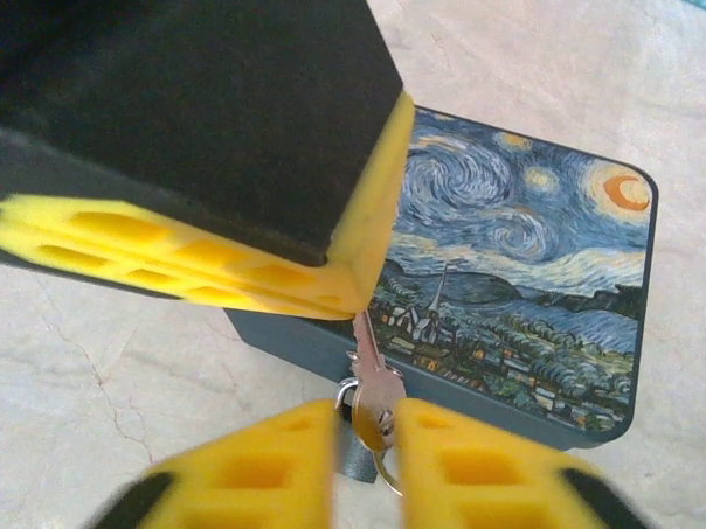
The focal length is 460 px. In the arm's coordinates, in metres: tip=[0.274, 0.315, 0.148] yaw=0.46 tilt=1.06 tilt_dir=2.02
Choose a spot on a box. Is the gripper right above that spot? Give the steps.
Box: at (521, 259)
Going straight down, the gripper lands at: (360, 501)
Offset right in the picture: about 0.064 m
Offset up in the picture: about 0.078 m
Picture right, in the arm's axes = (cos(yaw), sin(yaw)) = (cos(0.46), sin(0.46)) = (0.896, 0.444)
Picture up, in the arm's axes = (-sin(yaw), cos(yaw)) = (-0.444, 0.896)
Move = offset right * picture right + offset up * picture up = 0.064 * (0.896, 0.444) + 0.078 * (-0.444, 0.896) = (0.023, 0.098) m
Goal = tip + move = (0.274, 0.315) + (0.023, 0.098) = (0.297, 0.413) m
Distance to move = sqrt(0.023^2 + 0.098^2) = 0.101 m
Lined up (within 0.02 m)? 0.101 >= 0.02, so no
